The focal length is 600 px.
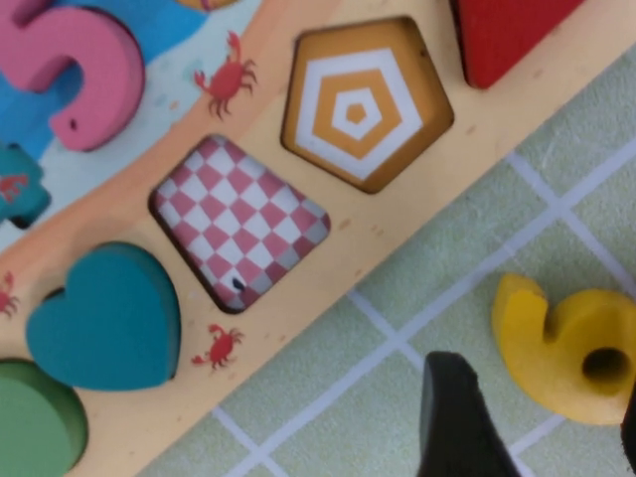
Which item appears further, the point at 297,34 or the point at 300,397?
the point at 300,397

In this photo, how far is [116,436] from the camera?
0.504 feet

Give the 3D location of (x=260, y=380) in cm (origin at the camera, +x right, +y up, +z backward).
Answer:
(-1.5, -3.4, -15.2)

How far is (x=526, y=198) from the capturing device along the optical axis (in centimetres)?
13.4

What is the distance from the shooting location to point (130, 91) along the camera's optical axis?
129 mm

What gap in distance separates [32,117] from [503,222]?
11.0 cm

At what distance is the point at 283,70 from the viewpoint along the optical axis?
0.128 metres

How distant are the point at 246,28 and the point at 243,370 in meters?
0.078

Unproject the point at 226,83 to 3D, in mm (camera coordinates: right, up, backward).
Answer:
(-20, 34, -130)

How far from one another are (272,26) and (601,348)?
0.325ft

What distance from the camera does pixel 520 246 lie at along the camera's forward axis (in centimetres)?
13.7

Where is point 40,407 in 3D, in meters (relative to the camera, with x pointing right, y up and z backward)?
(-0.068, -0.040, -0.147)

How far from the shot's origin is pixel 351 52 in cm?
12.6

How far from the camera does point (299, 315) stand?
0.140m

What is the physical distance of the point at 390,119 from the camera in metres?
0.130

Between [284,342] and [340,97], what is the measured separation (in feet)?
0.188

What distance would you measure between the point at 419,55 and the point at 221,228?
5.8 cm

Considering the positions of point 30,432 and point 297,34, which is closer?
point 297,34

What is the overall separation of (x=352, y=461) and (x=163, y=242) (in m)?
0.072

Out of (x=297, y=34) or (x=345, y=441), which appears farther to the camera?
(x=345, y=441)

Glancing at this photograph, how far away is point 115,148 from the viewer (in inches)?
5.38
